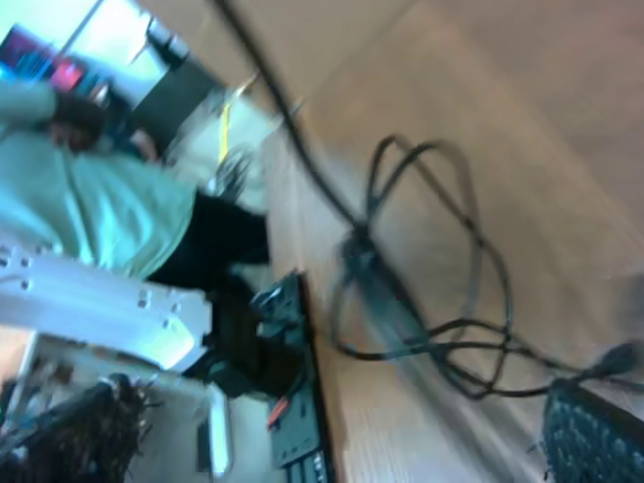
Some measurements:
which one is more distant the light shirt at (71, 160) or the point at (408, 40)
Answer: The light shirt at (71, 160) is deeper.
